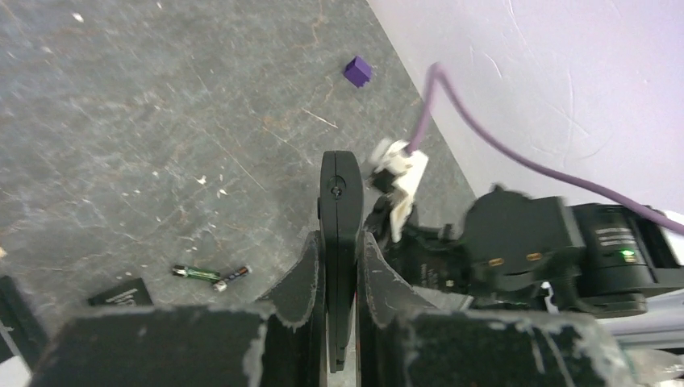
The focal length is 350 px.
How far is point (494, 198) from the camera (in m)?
0.233
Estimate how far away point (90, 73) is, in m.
0.337
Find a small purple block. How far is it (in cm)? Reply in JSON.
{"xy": [357, 70], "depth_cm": 62.3}
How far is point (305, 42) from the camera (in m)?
0.596
